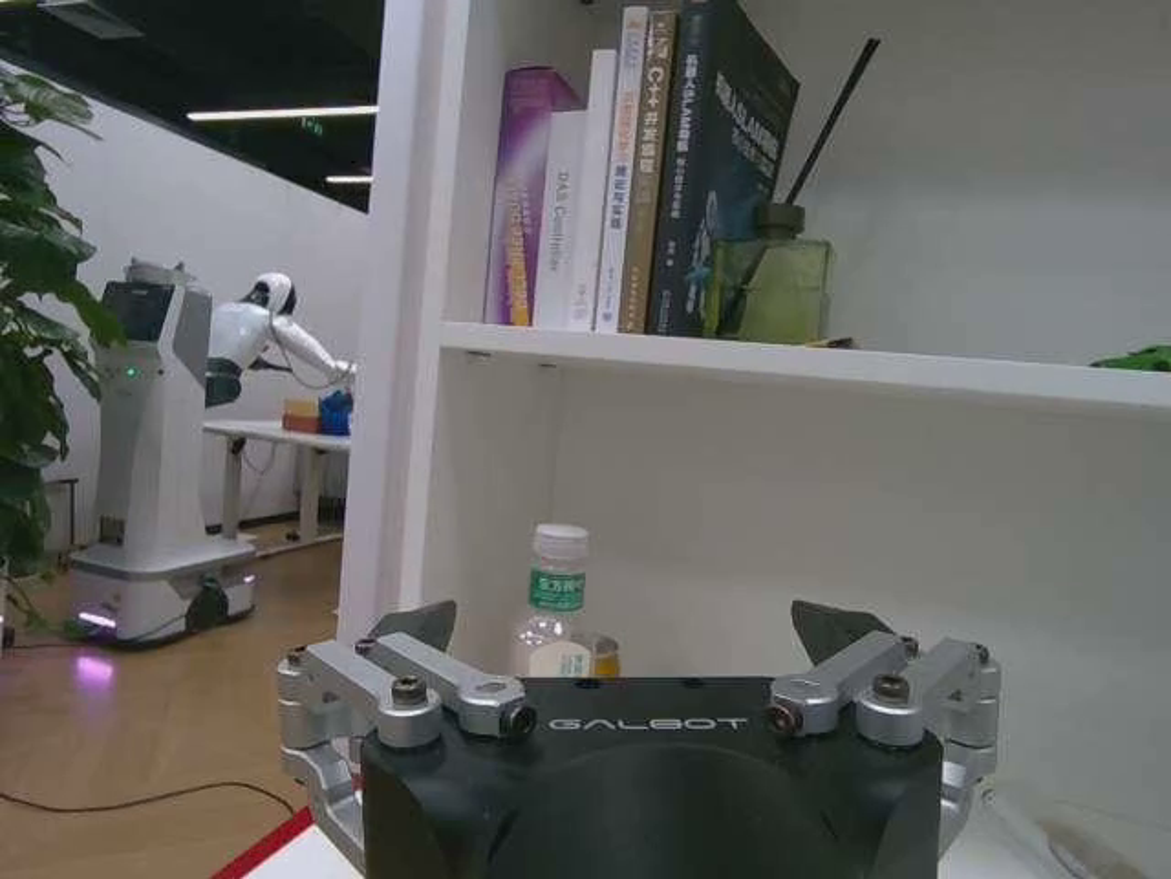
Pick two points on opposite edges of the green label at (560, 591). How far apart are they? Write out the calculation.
Physical size ≈ 3.6 cm
Edges: (531, 589), (582, 593)
Apparent size = √((582 - 531)² + (593 - 589)²) = 51 px
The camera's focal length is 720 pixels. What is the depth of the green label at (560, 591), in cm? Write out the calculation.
Depth = focal length · physical size / apparent size = 720 · 3.6 / 51 = 50.8 cm
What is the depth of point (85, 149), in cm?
341.4
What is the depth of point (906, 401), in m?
0.619
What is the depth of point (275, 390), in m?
4.323
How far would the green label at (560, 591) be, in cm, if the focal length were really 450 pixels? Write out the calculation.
Depth = focal length · physical size / apparent size = 450 · 3.6 / 51 = 31.8 cm
